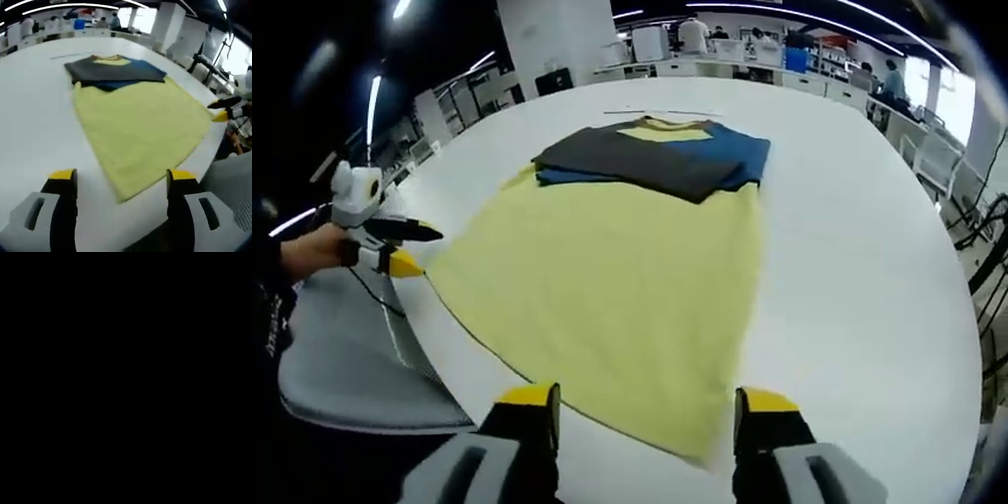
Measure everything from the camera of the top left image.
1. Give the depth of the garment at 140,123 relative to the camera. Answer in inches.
Around 7.7 in.
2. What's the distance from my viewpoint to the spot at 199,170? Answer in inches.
Around 6.3 in.
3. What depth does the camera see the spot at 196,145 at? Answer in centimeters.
Around 19.6 cm.
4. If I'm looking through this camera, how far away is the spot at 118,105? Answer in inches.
Around 8.4 in.
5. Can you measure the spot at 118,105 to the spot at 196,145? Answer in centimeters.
Around 18.0 cm.
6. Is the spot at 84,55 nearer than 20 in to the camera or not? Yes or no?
Yes.
